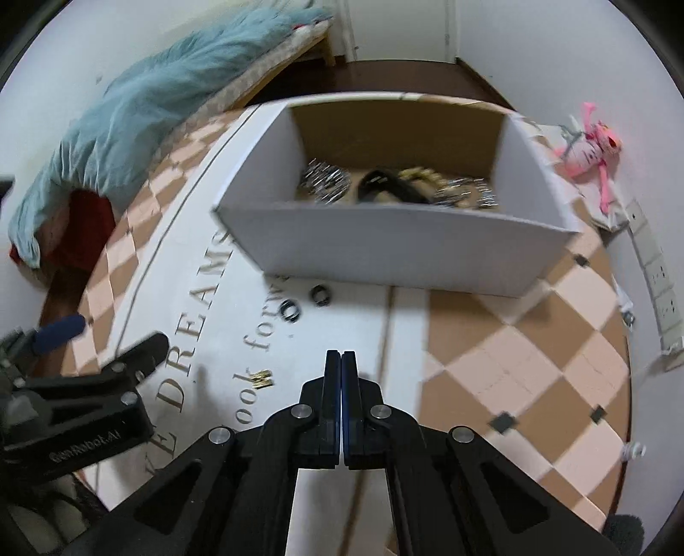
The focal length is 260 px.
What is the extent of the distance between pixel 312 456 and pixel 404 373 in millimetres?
85

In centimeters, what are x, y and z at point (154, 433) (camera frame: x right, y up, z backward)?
(-13.5, -10.5, -13.6)

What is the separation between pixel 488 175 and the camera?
0.187m

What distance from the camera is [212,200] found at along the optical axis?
0.763ft

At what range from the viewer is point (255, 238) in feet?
0.454

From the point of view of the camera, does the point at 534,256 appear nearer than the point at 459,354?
Yes

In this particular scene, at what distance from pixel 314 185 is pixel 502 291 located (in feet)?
0.540

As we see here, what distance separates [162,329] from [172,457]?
0.329 ft

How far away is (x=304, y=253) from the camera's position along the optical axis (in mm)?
145

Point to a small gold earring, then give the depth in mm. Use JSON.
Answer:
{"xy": [262, 376], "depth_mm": 149}

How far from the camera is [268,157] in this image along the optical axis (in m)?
0.157

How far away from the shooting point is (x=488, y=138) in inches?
6.19

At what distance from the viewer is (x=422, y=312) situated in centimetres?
15.2

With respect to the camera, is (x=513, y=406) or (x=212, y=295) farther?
(x=212, y=295)

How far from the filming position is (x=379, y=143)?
0.189m

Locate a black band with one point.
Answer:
(384, 183)

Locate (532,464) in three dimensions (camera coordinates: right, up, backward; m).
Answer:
(0.113, -0.102, -0.097)

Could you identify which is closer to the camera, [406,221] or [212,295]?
[406,221]

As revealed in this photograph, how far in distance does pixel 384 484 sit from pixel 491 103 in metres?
1.792
